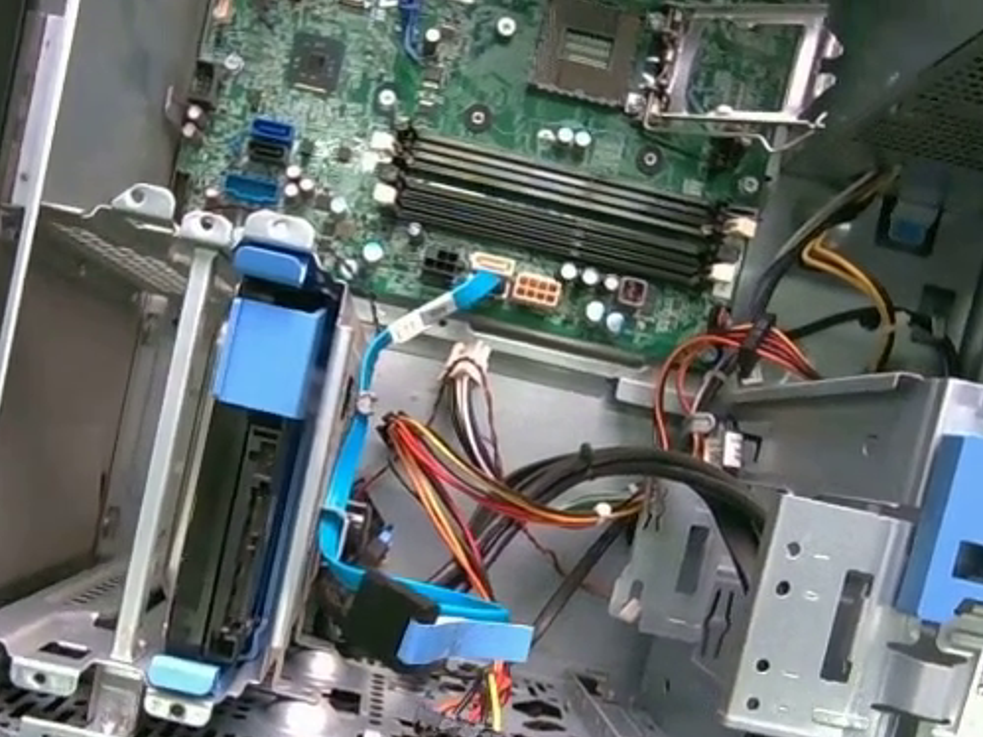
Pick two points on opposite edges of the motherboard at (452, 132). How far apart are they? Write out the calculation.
True size ≈ 24.1 cm
Opposite edges: (197, 72), (756, 205)
Size in pixels = √((756 - 197)² + (205 - 72)²) = 575 px
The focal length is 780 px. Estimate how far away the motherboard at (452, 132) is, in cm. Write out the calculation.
Distance from the camera = focal length · true size / size in pixels = 780 · 24.1 / 575 = 32.7 cm
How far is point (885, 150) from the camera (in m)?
0.301
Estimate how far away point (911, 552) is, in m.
0.192
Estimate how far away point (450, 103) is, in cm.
32.8
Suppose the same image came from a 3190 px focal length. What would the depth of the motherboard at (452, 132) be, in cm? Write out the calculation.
Distance from the camera = focal length · true size / size in pixels = 3190 · 24.1 / 575 = 133.7 cm
